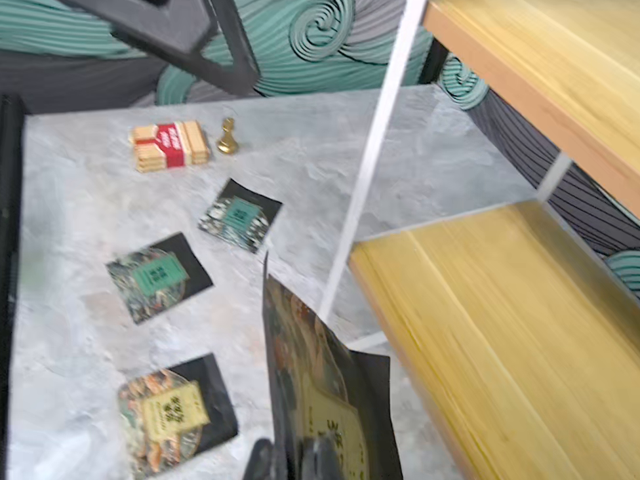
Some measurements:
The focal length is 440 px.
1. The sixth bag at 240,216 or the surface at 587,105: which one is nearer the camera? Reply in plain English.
Between the sixth bag at 240,216 and the surface at 587,105, the one that comes first in depth is the surface at 587,105.
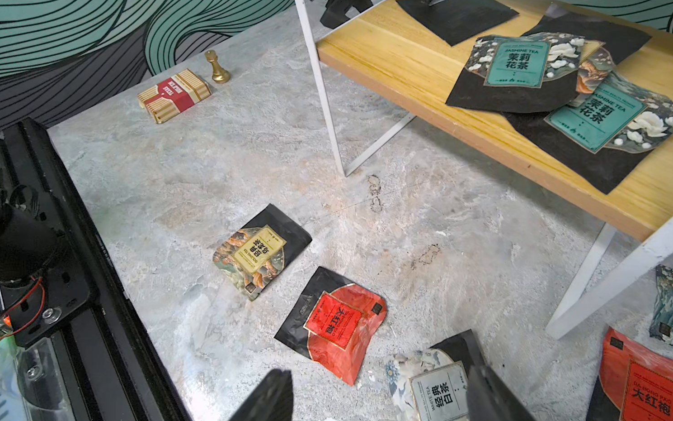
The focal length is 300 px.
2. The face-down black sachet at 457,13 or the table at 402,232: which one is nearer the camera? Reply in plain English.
Between the face-down black sachet at 457,13 and the table at 402,232, the one that comes first in depth is the face-down black sachet.
